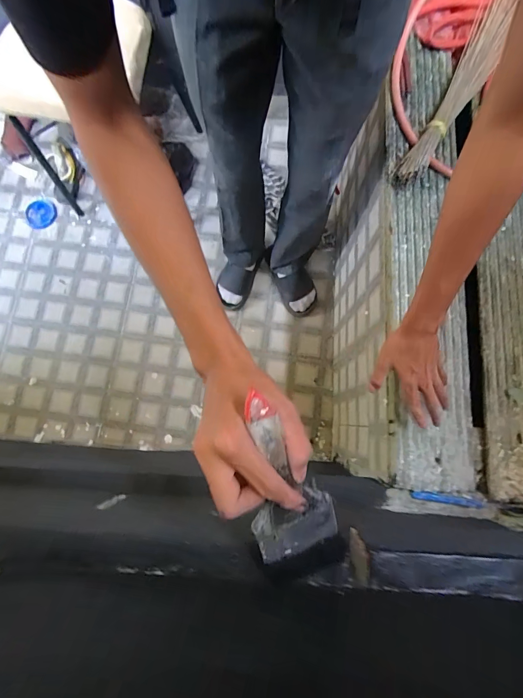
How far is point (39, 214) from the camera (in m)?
1.265
